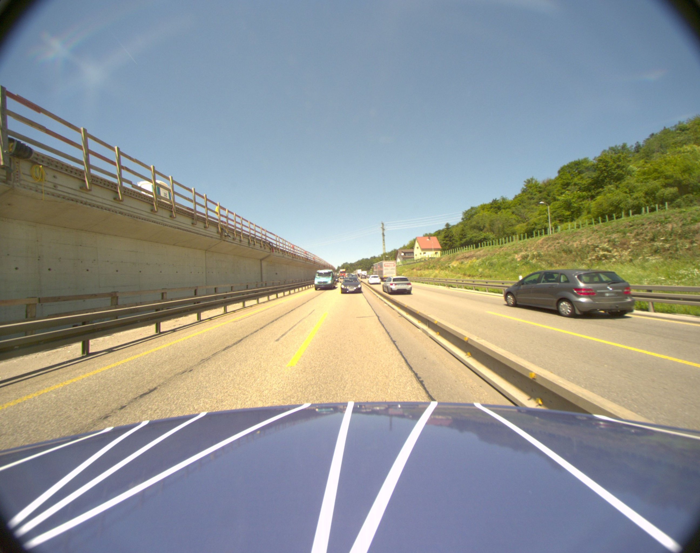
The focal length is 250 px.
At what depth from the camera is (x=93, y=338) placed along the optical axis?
532cm

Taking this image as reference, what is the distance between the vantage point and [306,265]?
1872 inches

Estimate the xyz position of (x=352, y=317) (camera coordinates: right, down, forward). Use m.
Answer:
(0.06, 1.53, 9.73)

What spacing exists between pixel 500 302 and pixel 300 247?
106ft

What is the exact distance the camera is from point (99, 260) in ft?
31.1

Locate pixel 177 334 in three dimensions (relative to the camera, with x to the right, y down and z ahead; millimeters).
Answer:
(-5464, 1750, 7731)

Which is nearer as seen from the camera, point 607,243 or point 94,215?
point 94,215

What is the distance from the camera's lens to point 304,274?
48.6 metres

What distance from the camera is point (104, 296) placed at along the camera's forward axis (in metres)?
9.59

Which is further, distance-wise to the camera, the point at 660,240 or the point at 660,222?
the point at 660,222

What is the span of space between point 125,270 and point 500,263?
124ft

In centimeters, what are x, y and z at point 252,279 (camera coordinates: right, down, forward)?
(-953, 7, 2358)

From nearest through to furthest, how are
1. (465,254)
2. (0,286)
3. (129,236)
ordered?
1. (0,286)
2. (129,236)
3. (465,254)

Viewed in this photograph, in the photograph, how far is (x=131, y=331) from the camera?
6.18 meters

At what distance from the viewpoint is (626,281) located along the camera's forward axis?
6.99 meters

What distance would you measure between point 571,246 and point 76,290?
124ft

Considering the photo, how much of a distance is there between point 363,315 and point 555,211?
55.7 metres

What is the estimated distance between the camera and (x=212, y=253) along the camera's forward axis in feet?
56.0

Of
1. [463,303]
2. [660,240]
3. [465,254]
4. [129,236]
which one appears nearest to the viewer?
[129,236]

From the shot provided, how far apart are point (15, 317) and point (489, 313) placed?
15.6 metres

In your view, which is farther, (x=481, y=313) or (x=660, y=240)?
(x=660, y=240)

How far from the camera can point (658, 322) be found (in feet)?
20.2

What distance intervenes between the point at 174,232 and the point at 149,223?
1456 millimetres
